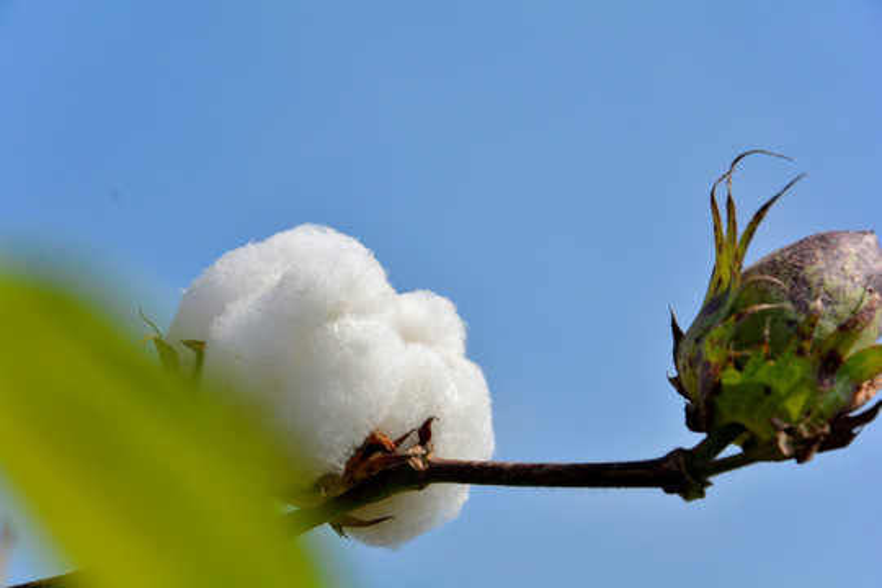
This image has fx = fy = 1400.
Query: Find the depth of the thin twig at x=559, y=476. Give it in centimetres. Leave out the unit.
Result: 28.1
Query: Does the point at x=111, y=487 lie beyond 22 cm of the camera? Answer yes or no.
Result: No.
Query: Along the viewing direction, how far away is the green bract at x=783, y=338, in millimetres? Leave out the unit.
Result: 292
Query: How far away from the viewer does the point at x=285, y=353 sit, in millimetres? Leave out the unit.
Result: 317
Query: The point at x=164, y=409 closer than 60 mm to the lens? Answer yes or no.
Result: No.
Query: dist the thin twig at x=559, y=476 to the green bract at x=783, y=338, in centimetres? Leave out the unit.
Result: 5.6
